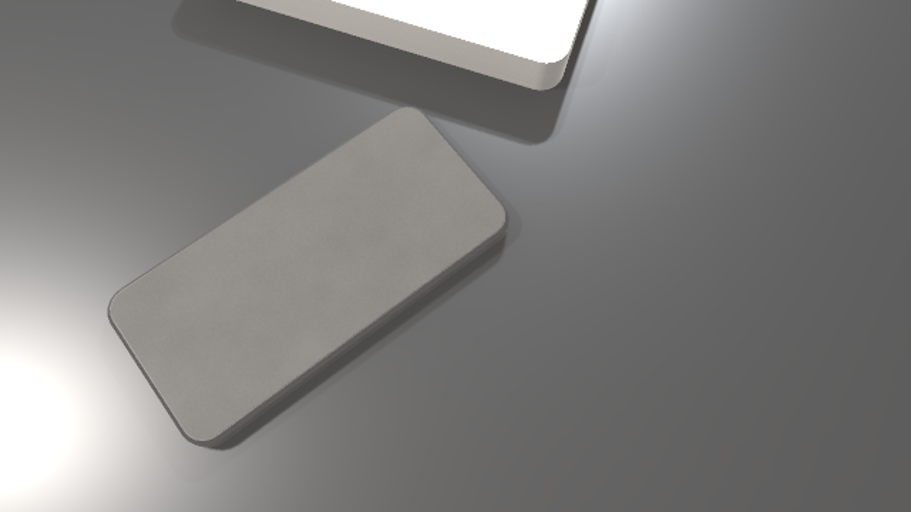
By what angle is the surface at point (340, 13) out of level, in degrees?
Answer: 90
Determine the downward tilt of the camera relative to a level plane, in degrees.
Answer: 70
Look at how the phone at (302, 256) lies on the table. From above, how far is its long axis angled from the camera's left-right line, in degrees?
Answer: 38
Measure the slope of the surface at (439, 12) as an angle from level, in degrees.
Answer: 0
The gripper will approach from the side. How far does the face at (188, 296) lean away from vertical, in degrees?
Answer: 90
